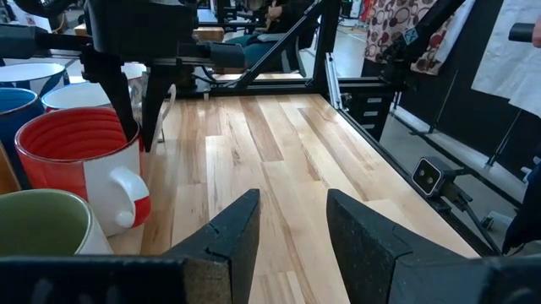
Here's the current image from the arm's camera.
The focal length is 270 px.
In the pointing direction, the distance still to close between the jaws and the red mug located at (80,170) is 8.0 centimetres.
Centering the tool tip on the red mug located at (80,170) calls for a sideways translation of 14.6 centimetres to the left.
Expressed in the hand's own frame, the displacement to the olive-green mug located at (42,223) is 17.3 centimetres to the left, 5.6 centimetres down and 6.7 centimetres forward.
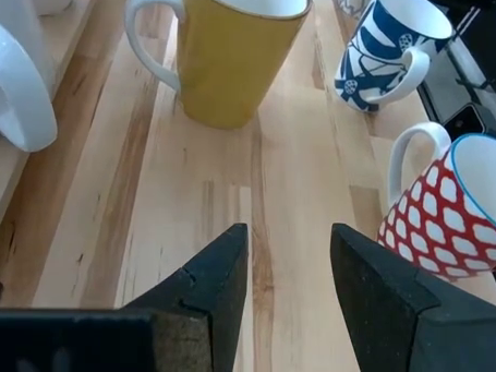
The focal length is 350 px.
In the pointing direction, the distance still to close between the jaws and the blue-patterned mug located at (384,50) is 25.2 centimetres.
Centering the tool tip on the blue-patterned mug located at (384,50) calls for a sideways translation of 10.3 centimetres to the right.
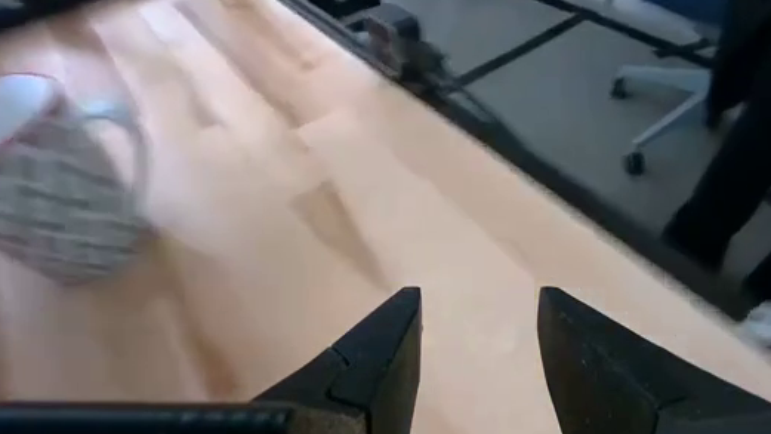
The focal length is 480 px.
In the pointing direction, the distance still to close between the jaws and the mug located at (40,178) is 13.8 centimetres.
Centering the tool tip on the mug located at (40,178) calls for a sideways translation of 21.5 centimetres to the left.
